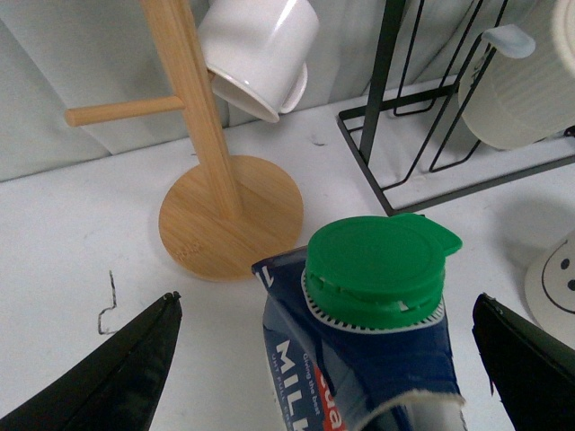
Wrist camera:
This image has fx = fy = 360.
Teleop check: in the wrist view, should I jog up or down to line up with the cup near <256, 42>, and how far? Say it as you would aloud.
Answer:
Up: six centimetres
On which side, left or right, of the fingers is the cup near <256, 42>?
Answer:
Left
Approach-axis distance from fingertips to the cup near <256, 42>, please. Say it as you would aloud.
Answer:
Fifteen centimetres
